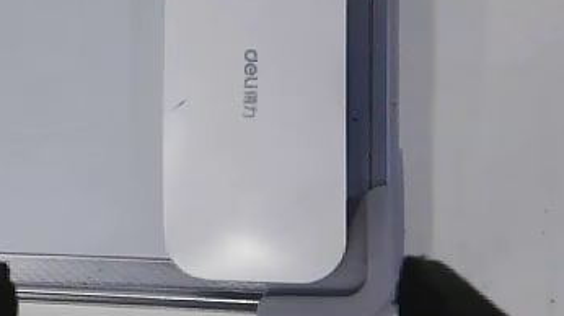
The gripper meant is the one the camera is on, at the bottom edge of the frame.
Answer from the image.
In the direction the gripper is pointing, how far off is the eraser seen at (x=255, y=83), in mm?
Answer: 153 millimeters
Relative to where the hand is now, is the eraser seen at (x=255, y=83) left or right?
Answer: right
